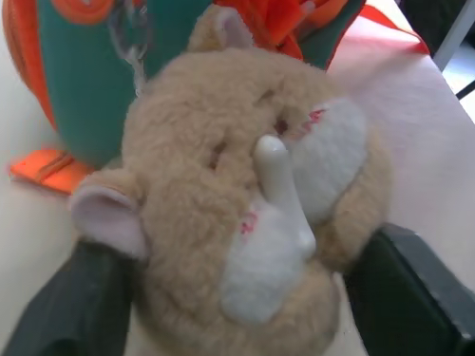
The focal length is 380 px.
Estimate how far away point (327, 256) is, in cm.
8.2
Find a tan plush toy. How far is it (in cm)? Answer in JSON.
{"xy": [240, 206], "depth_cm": 7.3}
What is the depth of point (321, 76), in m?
0.088
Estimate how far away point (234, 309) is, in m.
0.070
